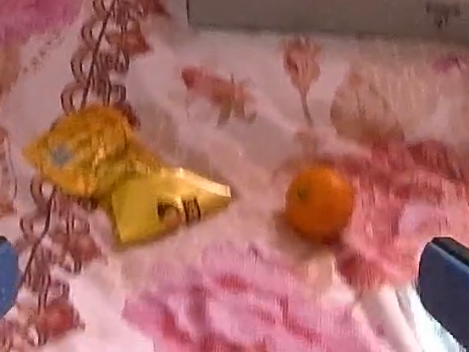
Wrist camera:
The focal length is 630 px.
[request] Is the small orange fruit at <318, 202> most distant from the left or right edge of the photo? Return JSON.
[reply] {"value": "left"}
[request] In a swap of the yellow snack packet at <122, 172> and the small orange fruit at <318, 202>, is the small orange fruit at <318, 202>'s trip across the image toward the left or right? Return JSON.
[reply] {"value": "left"}
